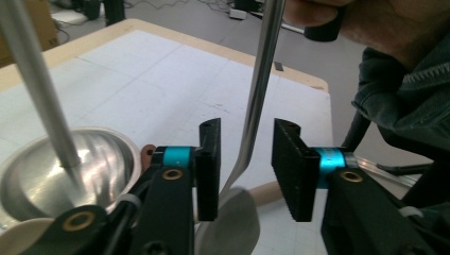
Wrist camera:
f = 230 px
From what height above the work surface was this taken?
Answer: The camera is at 25.0 cm.
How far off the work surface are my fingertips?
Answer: I'd estimate 17.1 cm.
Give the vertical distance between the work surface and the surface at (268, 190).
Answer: Its height is 2.4 cm.
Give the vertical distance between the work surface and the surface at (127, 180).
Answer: It's 0.0 cm up.
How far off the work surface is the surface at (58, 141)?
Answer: It's 5.8 cm up.
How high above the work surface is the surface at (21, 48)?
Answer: Its height is 15.4 cm.
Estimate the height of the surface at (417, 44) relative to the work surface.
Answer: It's 20.5 cm up.
